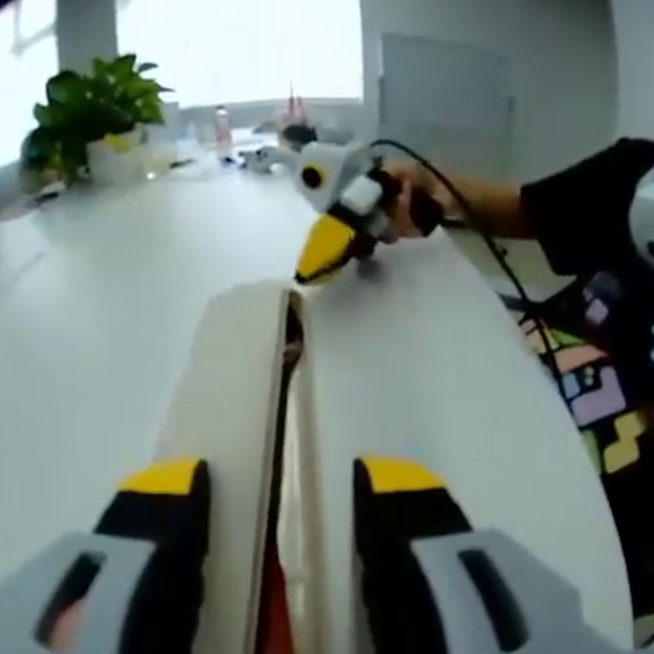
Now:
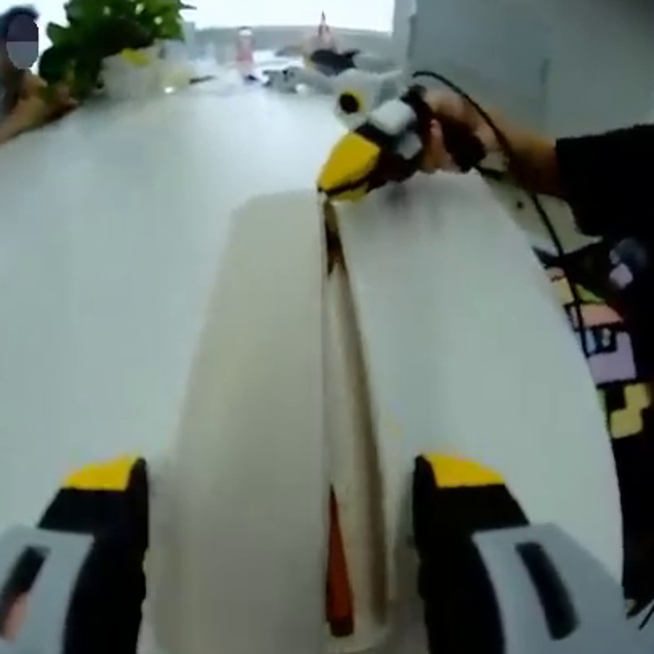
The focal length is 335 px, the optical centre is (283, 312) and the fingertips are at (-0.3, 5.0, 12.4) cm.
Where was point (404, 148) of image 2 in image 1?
[374, 227]
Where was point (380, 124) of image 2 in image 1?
[351, 204]
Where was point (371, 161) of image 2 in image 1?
[345, 244]
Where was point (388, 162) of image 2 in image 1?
[360, 243]
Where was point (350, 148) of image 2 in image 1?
[325, 232]
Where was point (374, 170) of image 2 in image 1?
[347, 252]
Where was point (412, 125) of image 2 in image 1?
[380, 201]
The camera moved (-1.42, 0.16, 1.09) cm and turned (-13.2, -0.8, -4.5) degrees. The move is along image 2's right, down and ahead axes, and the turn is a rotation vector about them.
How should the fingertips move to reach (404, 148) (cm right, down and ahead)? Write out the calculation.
In image 1: (374, 227)
Lens distortion: too large to triangulate
Depth by eye: about 21.0 cm
Right of the camera: about 8.8 cm
Down from the camera: about -11.9 cm
From the fingertips = (right, down, depth) - fingertips = (8.8, -11.9, 21.0) - (-0.3, 5.0, 12.4) = (9.1, -16.9, 8.6) cm
Would closing now pinch that exact spot? no
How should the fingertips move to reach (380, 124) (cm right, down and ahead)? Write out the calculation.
In image 1: (351, 204)
Lens distortion: too large to triangulate
Depth by eye: about 18.9 cm
Right of the camera: about 6.4 cm
Down from the camera: about -12.4 cm
From the fingertips = (right, down, depth) - fingertips = (6.4, -12.4, 18.9) - (-0.3, 5.0, 12.4) = (6.7, -17.4, 6.5) cm
Would closing now pinch that exact spot? no
